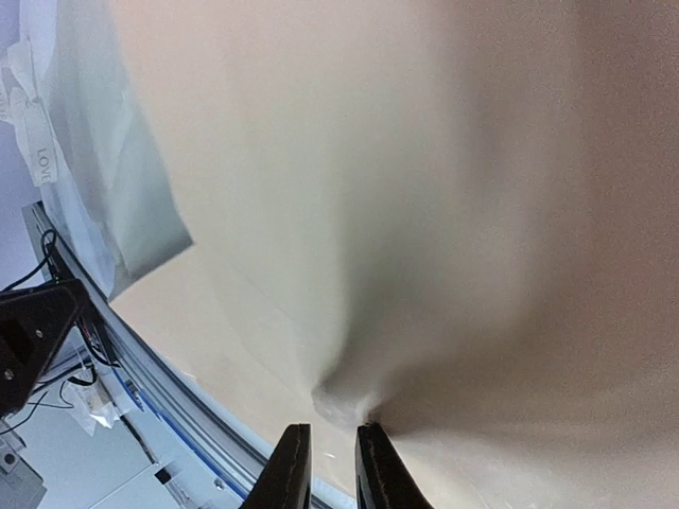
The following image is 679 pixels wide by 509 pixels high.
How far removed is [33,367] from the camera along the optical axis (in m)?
0.16

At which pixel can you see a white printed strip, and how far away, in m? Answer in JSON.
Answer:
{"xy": [33, 137], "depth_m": 0.253}

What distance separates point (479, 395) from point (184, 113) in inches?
4.82

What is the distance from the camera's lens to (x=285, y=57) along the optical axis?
0.08 metres

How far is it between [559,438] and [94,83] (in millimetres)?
247

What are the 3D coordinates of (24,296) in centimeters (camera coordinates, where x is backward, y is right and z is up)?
(-16.3, -18.2, -2.4)

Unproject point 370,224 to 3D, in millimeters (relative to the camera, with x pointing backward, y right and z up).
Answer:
(-80, 9, 7)

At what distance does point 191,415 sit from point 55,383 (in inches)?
20.45

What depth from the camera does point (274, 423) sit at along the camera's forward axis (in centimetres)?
15.9

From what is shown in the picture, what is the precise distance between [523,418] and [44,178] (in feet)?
1.30

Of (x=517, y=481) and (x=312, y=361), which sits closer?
(x=517, y=481)

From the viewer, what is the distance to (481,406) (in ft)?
0.26

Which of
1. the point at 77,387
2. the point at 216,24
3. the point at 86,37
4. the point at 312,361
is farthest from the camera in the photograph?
the point at 77,387

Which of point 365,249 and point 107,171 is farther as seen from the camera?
point 107,171

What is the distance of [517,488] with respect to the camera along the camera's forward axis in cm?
8.1

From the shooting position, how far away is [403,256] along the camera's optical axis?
0.252 feet

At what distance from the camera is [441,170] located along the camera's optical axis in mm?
66

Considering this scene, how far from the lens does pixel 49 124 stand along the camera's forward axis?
0.849ft
